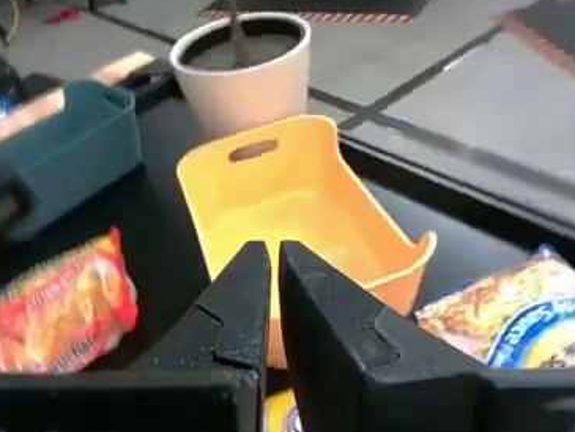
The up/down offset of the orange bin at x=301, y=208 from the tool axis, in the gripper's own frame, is 134 mm down.
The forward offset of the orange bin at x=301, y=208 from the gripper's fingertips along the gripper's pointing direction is 344 mm.
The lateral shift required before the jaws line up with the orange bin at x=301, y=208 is 51 mm right.
